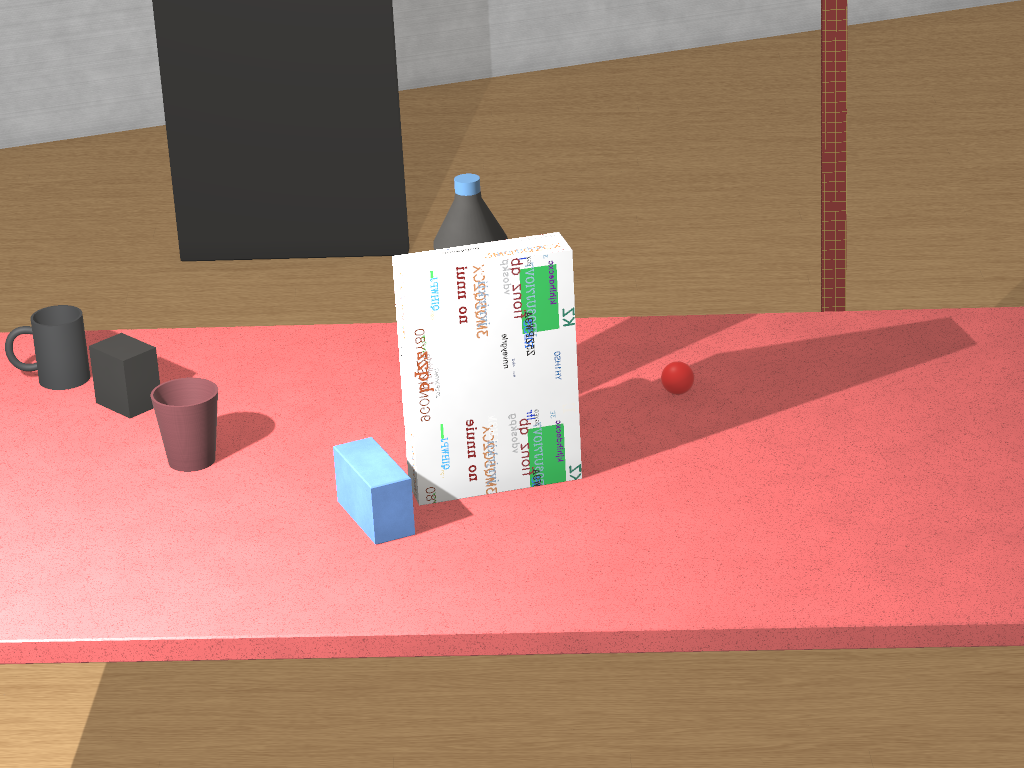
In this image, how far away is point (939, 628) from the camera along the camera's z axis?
2851 millimetres

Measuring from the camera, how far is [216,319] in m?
5.578

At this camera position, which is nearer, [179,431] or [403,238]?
[179,431]

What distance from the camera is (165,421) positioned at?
3211 millimetres

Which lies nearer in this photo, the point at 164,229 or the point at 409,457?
the point at 409,457

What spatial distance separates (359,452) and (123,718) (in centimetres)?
127.9

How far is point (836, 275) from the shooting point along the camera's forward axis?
464.9 centimetres

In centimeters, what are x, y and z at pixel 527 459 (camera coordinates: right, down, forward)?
(1.8, 8.7, 314.8)

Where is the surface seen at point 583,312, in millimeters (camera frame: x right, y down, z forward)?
(144, -144, 5521)

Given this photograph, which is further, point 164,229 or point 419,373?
point 164,229

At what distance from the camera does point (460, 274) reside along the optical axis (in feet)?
9.942

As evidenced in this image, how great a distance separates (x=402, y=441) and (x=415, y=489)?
0.153 metres

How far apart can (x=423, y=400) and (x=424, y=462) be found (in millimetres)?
78

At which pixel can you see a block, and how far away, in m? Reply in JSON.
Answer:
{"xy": [124, 374], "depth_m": 3.354}

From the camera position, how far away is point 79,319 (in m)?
3.445

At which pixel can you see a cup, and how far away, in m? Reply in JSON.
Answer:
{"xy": [187, 422], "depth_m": 3.205}

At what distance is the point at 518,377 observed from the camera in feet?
10.176

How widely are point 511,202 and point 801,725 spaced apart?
220.3cm

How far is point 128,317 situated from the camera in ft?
18.399
